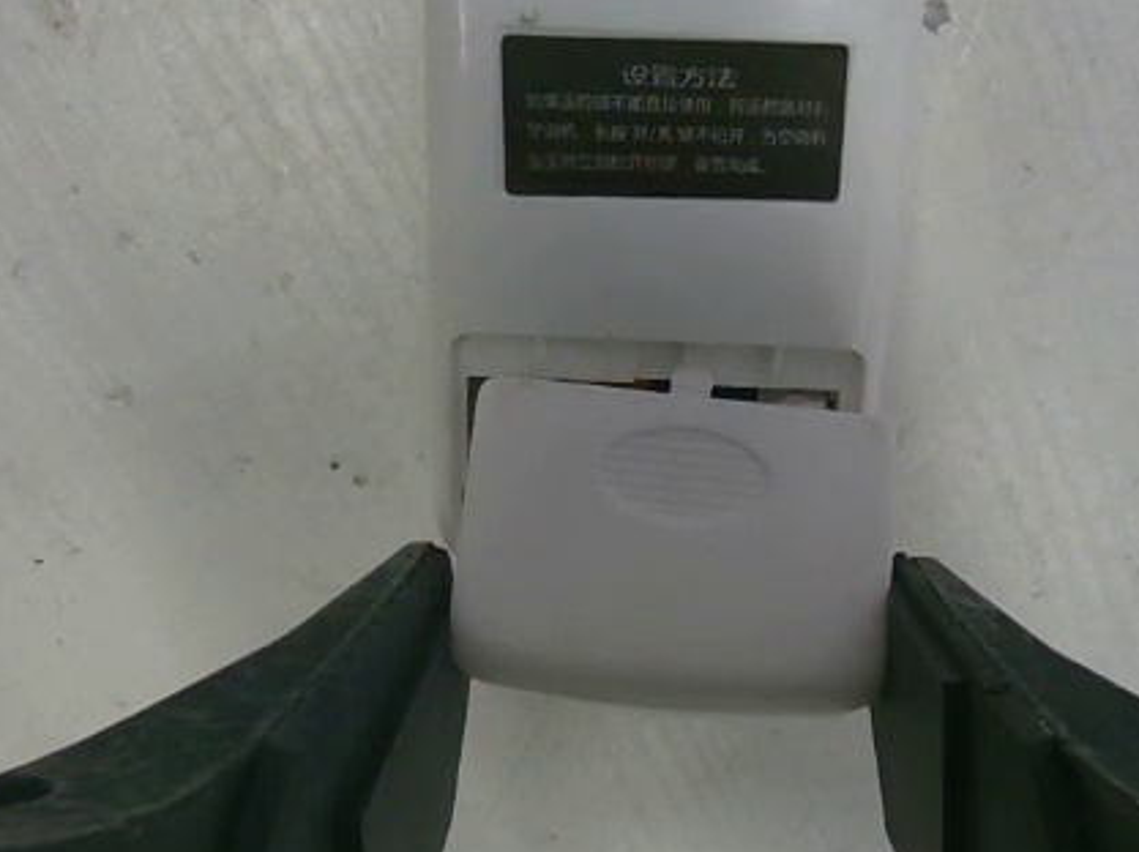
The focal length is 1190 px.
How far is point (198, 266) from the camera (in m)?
0.15
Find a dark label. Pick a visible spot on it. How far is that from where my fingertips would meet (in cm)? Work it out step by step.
Where the fingertips would meet: at (666, 572), depth ≈ 14.9 cm
Dark label: at (645, 116), depth ≈ 12.8 cm
Ahead = object depth − fingertip depth = 12.8 − 14.9 = -2.1 cm
Right of the fingertips ≈ -0.2 cm
Down from the fingertips ≈ -5.2 cm
Straight-line distance = √(ahead² + right² + down²) = √((-2.1)² + (-0.2)² + (-5.2)²) = 5.6 cm
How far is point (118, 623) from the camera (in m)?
0.17
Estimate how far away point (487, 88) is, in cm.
12.7
